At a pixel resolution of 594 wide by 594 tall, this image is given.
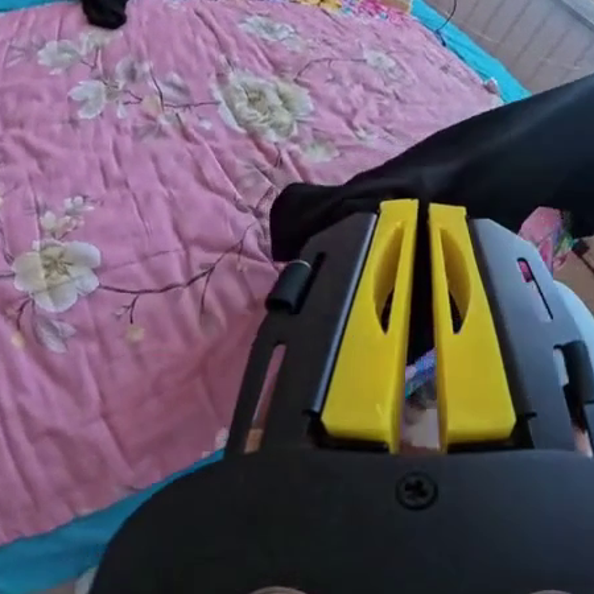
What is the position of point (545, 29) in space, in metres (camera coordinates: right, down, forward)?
(1.082, -1.219, 1.126)

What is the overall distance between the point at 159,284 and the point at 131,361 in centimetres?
8.5

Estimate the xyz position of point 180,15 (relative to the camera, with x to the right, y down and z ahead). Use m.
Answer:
(-0.289, -0.536, 0.627)

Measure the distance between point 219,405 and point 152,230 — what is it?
0.661ft

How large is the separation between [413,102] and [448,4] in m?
1.50

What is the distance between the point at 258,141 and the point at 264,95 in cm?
11.8

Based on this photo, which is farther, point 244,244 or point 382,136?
point 382,136

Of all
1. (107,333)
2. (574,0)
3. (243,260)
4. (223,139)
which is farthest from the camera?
(574,0)

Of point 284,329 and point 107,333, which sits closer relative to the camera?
point 284,329

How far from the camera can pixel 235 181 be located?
0.49m

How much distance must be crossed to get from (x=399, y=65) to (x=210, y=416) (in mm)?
846

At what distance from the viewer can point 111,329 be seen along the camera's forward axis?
1.188 ft

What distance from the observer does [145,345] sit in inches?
14.41

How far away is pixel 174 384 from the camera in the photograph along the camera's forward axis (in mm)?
359

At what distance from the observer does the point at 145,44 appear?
55.5 centimetres

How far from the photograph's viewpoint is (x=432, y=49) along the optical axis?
879mm

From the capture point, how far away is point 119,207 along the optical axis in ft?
1.38

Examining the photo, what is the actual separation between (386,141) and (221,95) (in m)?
0.29

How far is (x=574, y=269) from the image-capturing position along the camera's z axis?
1.45 meters

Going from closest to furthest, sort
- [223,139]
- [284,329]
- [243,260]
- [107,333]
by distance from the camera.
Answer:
[284,329]
[107,333]
[243,260]
[223,139]

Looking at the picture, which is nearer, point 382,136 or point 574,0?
point 382,136

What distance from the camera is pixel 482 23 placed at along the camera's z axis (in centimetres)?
138.5

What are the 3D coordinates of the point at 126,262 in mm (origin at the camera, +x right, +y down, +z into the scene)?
(-185, -28, 396)
